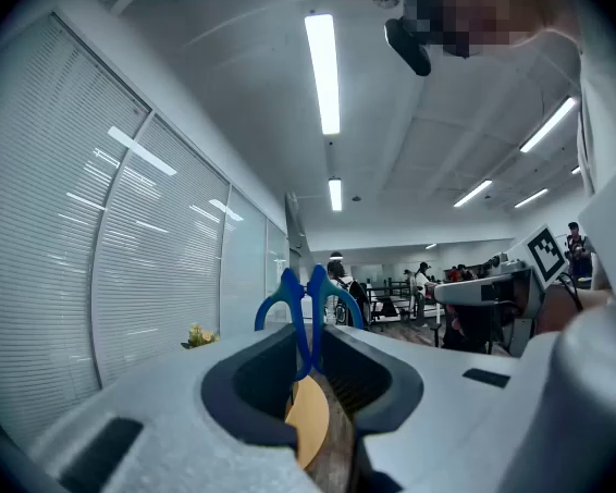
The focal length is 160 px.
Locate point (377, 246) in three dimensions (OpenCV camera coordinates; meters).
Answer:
(2.003, 0.000, 4.552)

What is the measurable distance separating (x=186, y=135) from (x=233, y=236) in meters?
1.14

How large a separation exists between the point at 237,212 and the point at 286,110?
1673 millimetres

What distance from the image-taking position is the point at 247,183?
2.16 meters

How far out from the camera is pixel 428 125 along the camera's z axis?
2138 mm

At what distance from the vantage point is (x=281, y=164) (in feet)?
10.10

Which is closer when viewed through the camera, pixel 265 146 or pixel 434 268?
pixel 265 146

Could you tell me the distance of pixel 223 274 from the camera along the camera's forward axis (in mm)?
1587

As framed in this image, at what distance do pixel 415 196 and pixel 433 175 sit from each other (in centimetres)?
94.3

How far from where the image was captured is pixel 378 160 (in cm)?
315.9

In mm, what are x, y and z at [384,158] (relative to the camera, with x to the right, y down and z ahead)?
(1646, -1890, 3087)

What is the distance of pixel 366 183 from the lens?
3934 millimetres

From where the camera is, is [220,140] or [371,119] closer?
[220,140]

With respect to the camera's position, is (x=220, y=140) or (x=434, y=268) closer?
(x=220, y=140)

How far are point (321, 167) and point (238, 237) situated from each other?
89.80 inches

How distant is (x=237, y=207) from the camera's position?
191.5cm

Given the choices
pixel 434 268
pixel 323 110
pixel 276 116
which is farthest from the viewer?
pixel 434 268

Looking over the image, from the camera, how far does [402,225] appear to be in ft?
14.60

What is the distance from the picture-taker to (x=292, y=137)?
2471 millimetres

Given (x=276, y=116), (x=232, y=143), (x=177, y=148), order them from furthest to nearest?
(x=276, y=116)
(x=232, y=143)
(x=177, y=148)

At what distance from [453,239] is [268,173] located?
548.3cm

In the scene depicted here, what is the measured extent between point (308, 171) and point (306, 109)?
1390 millimetres

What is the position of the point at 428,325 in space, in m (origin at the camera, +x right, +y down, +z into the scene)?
(2.864, 1.892, 3.178)
